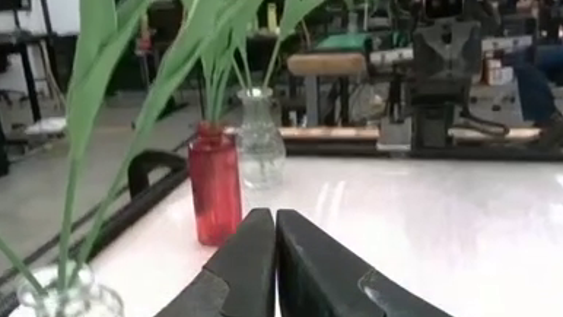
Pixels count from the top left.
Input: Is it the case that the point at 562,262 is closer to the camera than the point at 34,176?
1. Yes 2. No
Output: 1. Yes
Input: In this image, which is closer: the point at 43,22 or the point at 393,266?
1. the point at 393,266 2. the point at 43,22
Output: 1. the point at 393,266
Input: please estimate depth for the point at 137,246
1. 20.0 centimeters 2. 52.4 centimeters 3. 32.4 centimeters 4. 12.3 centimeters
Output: 2. 52.4 centimeters
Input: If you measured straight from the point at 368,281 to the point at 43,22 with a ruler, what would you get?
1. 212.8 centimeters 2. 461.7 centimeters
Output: 2. 461.7 centimeters
